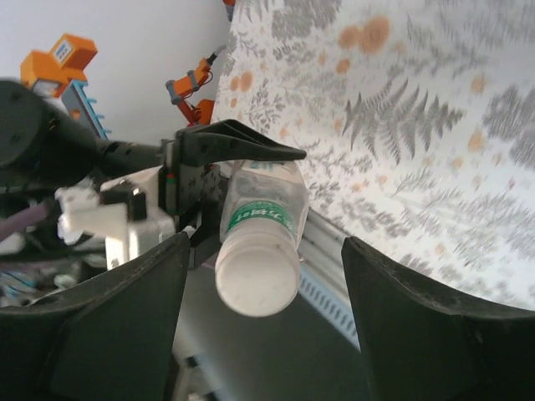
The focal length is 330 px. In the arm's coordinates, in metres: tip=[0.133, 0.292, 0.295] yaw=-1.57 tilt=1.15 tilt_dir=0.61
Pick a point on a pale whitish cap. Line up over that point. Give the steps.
Pale whitish cap: at (257, 276)
Spot straight below the gripper: (265, 241)
Offset right in the image ≈ -0.003 m
Offset up in the image ≈ -0.016 m
Image right, in the arm's axes = (cos(yaw), sin(yaw)) = (cos(-1.57), sin(-1.57)) = (0.001, -1.000)
Image up, in the arm's axes = (-sin(yaw), cos(yaw)) = (1.000, 0.001)
Move = offset right × image right + offset up × image up = -0.003 × (0.001, -1.000) + (-0.016) × (1.000, 0.001) = (-0.016, 0.003) m
Target = tip + move = (0.133, 0.292) + (-0.016, 0.003) = (0.117, 0.295) m
Length of the move = √((-0.016)² + 0.003²) = 0.016 m
Lined up already (within 0.02 m)? 0.016 < 0.02, so yes
